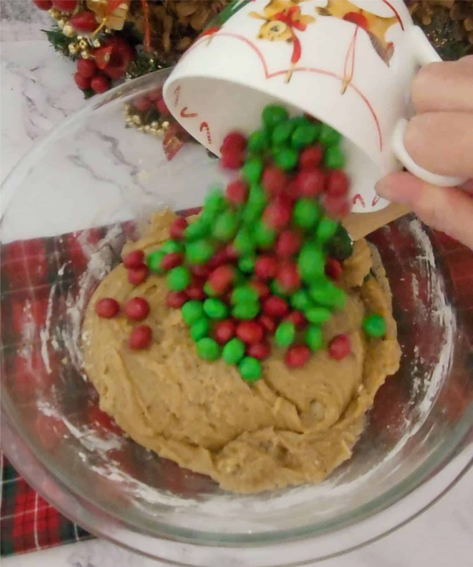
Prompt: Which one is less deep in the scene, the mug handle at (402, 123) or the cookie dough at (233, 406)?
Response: mug handle

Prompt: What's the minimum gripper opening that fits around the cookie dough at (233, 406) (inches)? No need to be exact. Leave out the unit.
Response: 6

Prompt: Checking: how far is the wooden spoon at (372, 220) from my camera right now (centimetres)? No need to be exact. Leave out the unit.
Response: 45

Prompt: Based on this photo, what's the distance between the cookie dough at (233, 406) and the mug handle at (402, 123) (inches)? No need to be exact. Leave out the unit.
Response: 7

